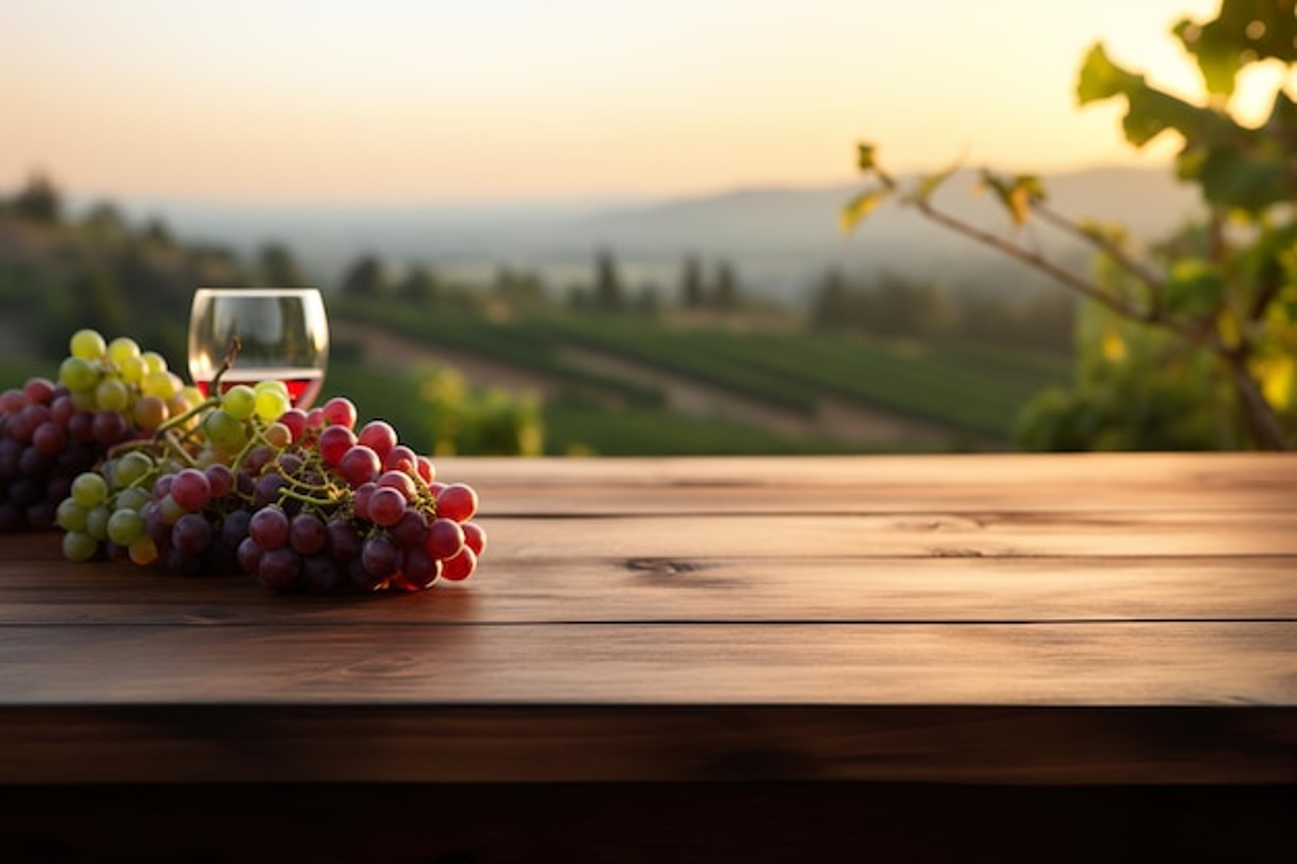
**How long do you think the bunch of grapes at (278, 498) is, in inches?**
About 9.1 inches, I think.

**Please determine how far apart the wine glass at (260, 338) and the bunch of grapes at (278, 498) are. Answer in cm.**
My estimate is 12.4 centimeters.

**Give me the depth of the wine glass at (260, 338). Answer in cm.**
Estimated at 138.3 centimeters.

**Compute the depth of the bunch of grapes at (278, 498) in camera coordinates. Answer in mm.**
Close to 1307 millimeters.

